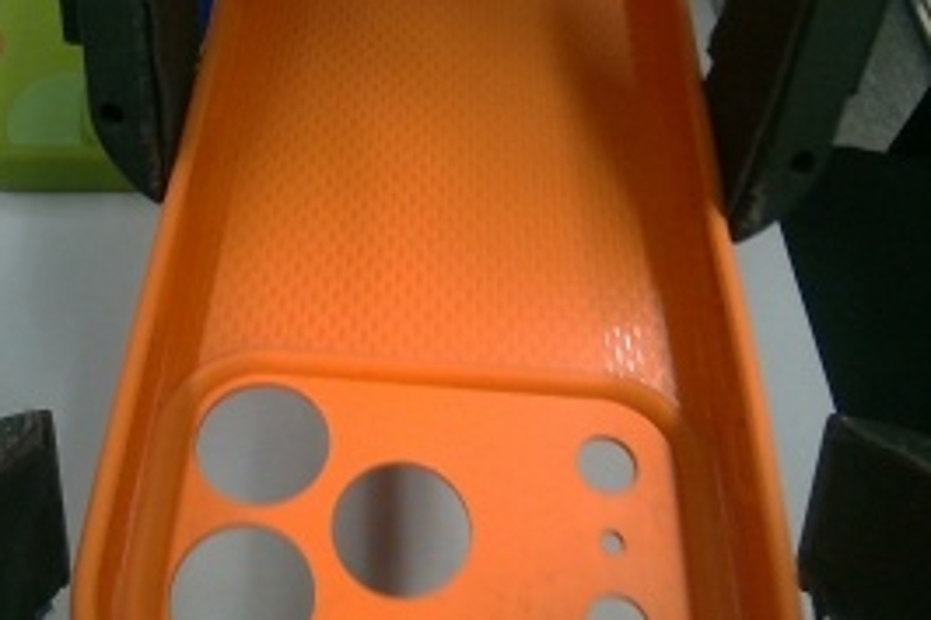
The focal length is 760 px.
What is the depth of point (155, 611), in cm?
8.1
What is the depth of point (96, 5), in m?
0.087
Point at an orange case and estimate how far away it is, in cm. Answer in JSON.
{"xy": [442, 257], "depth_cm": 10.3}
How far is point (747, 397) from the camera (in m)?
0.084
